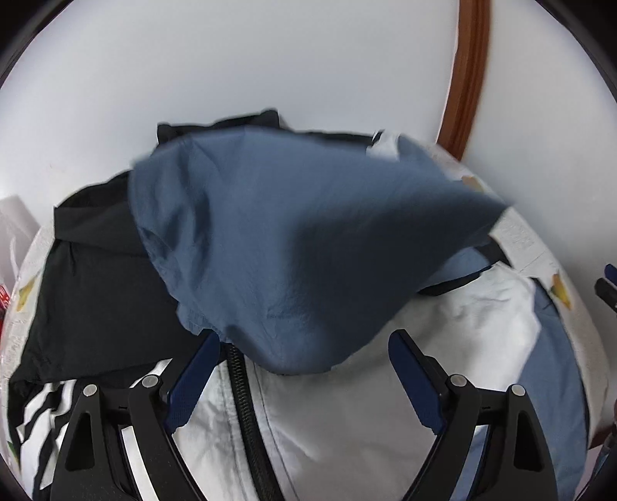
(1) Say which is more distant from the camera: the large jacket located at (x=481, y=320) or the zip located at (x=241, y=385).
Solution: Farther: the large jacket
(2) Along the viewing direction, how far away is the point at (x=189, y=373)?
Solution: The camera is 7.7 centimeters from the point at (x=189, y=373).
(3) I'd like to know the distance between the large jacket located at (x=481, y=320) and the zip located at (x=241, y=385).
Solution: They're about 19.6 centimeters apart.
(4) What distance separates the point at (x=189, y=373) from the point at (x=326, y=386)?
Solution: About 8.5 centimeters.
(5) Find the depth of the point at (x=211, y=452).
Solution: Somewhere near 8.9 centimeters.
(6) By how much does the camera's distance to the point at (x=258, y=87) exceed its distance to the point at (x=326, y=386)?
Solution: 17.1 centimeters behind.
